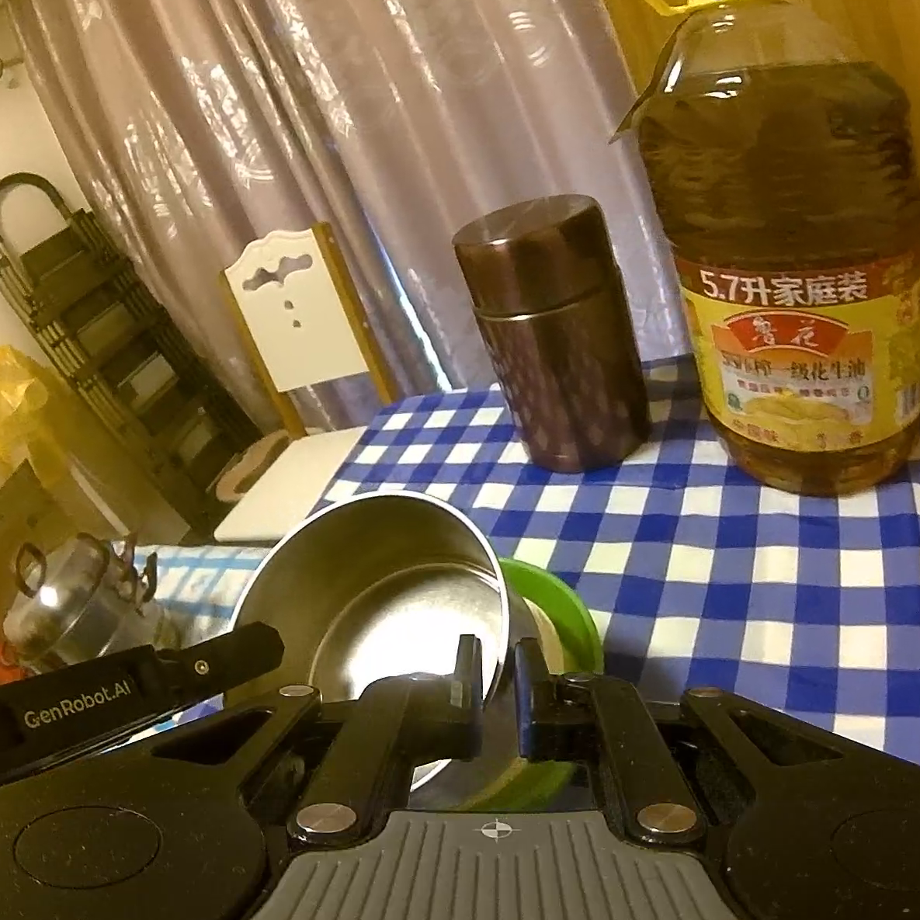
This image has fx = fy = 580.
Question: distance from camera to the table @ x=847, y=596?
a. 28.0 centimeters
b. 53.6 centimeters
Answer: a. 28.0 centimeters

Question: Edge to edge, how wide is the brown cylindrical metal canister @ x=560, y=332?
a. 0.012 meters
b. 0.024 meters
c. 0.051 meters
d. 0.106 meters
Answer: d. 0.106 meters

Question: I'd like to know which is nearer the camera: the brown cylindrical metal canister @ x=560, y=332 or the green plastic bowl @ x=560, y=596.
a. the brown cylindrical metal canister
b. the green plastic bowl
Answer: b. the green plastic bowl

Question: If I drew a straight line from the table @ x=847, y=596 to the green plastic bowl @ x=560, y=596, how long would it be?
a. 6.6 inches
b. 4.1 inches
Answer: a. 6.6 inches

